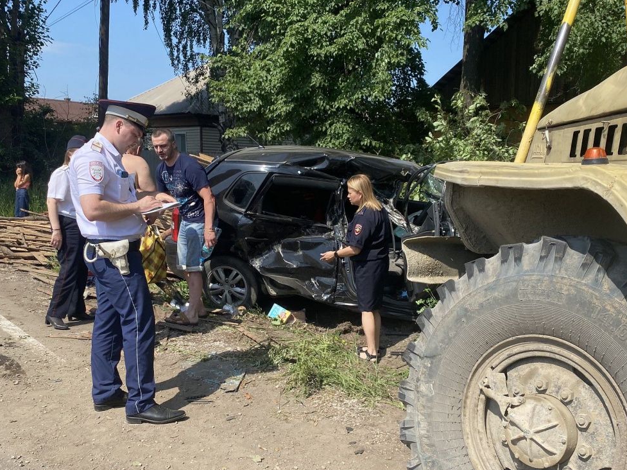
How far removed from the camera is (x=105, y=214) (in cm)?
393

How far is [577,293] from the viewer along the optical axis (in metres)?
2.04

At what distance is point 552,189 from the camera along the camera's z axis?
215 centimetres

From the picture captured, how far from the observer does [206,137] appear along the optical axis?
30.4m

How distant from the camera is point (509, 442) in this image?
221cm

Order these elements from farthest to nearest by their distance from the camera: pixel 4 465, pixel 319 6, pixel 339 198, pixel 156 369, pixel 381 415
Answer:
pixel 319 6, pixel 339 198, pixel 156 369, pixel 381 415, pixel 4 465

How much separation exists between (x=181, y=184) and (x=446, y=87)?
14.3m

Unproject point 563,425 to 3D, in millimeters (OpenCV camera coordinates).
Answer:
(890, 678, 2093)

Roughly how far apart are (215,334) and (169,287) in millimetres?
1743

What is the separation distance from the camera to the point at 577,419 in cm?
208

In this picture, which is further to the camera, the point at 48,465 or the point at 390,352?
the point at 390,352

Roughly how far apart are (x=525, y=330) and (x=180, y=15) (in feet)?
92.5

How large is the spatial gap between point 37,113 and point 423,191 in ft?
54.1

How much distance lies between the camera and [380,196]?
267 inches

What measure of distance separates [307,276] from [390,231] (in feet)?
3.43

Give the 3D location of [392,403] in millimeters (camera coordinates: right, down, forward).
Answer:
(574, 1227, 4341)

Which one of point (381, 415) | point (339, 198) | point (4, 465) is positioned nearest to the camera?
point (4, 465)

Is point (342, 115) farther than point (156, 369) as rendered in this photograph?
Yes

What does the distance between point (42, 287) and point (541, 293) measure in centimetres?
741

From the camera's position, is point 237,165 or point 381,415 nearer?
point 381,415

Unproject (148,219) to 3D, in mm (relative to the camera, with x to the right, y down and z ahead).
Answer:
(-1290, -120, 4843)

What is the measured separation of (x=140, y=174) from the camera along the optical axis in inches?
223

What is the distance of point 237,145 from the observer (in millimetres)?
20176
